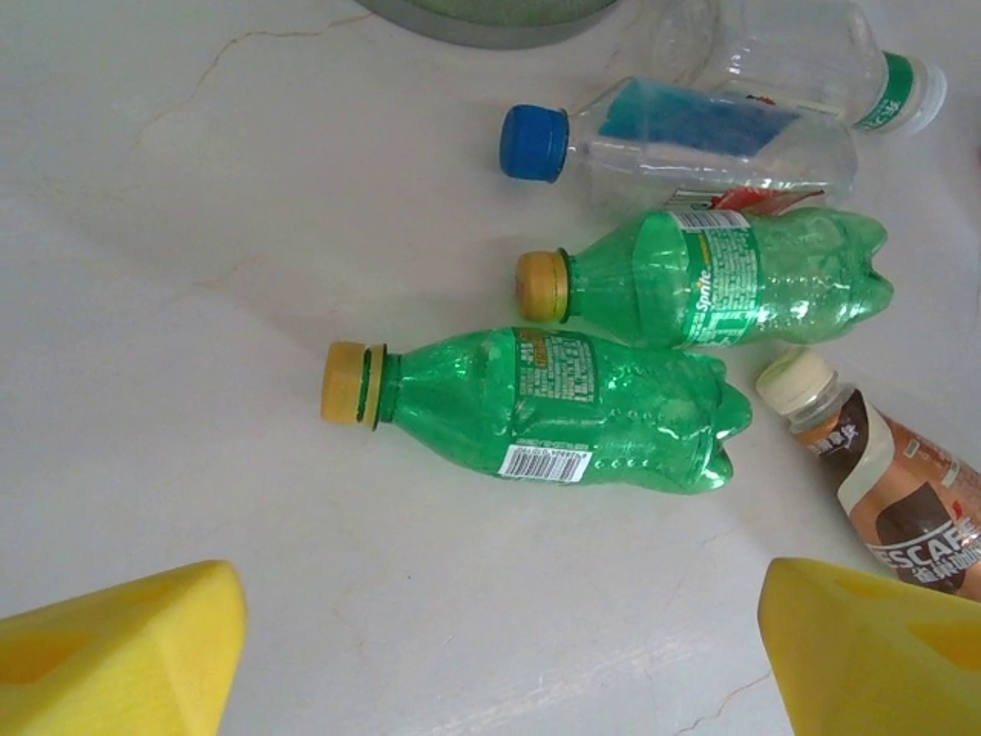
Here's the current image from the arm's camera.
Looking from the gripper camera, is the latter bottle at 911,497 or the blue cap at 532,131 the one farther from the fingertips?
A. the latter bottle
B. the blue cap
A. the latter bottle
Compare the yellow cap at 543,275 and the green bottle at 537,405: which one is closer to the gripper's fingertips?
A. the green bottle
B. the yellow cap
A. the green bottle
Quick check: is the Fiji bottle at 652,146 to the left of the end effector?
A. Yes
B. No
B. No
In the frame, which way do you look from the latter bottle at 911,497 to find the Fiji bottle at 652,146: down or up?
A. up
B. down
A. up
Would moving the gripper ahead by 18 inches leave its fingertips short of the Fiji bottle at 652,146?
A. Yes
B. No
B. No
